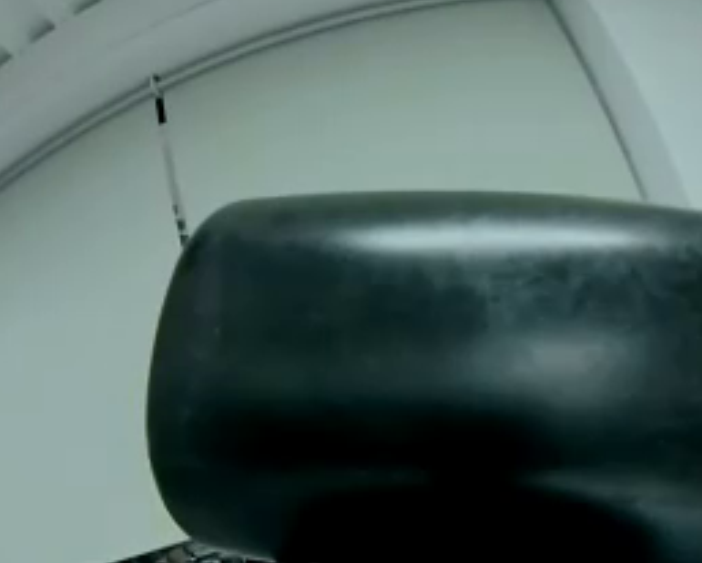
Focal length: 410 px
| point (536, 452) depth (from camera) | 0.06 metres |
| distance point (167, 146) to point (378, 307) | 1.93 metres |
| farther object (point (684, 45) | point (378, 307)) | point (684, 45) |
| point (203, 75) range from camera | 1.83 metres |
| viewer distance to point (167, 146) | 1.75 metres |
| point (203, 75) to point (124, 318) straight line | 1.06 metres |
